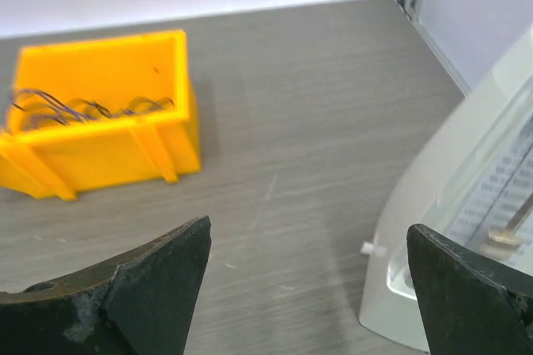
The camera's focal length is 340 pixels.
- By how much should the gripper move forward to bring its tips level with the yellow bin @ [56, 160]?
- 102 mm
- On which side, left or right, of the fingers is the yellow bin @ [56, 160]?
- left
